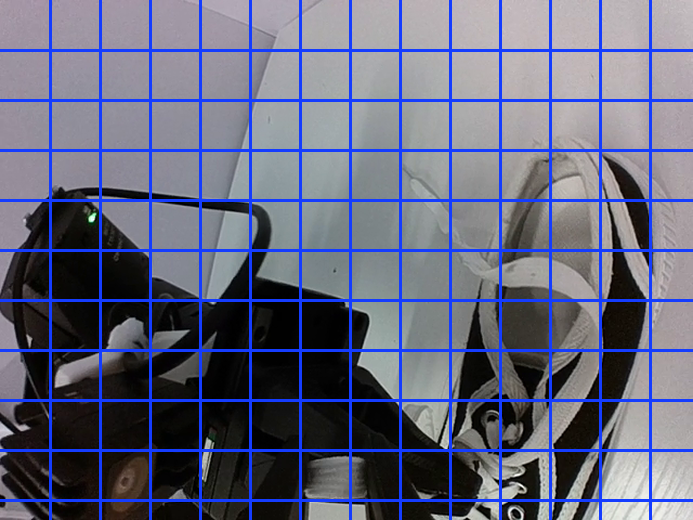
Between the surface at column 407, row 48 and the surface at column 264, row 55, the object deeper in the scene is the surface at column 264, row 55.
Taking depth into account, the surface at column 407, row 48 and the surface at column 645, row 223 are 26.7 centimeters apart.
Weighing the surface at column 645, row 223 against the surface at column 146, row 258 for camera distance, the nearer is the surface at column 645, row 223.
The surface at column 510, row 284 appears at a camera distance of 10.2 centimeters.
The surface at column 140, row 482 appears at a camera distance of 6.8 centimeters.
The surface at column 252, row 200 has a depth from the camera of 50.8 centimeters.
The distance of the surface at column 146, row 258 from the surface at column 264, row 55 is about 57.2 centimeters.
